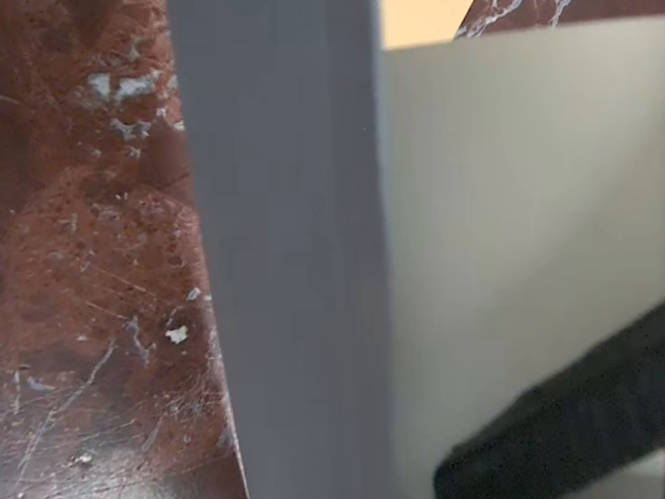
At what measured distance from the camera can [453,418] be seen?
0.078 meters

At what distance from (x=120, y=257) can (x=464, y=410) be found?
0.138 meters

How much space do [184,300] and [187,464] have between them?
0.165 ft

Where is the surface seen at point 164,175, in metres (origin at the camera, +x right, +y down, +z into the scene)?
(-0.050, -0.021, 0.193)

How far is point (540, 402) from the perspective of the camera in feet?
0.232

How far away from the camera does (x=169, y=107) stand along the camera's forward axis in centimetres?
19.2

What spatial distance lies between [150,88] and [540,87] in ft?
0.488

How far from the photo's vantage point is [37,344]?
181mm

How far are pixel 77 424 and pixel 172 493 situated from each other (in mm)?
38

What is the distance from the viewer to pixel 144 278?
0.633 ft

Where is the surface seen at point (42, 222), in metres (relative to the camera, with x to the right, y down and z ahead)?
(-0.079, -0.007, 0.178)

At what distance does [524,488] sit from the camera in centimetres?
7.3

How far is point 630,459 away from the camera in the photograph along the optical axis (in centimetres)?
6.5

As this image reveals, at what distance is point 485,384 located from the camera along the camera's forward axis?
7.6 centimetres

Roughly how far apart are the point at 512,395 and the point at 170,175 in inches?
5.64

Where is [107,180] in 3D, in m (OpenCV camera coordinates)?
(-0.064, -0.019, 0.185)

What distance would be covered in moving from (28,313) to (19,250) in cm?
1.6

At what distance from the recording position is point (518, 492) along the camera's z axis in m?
0.074
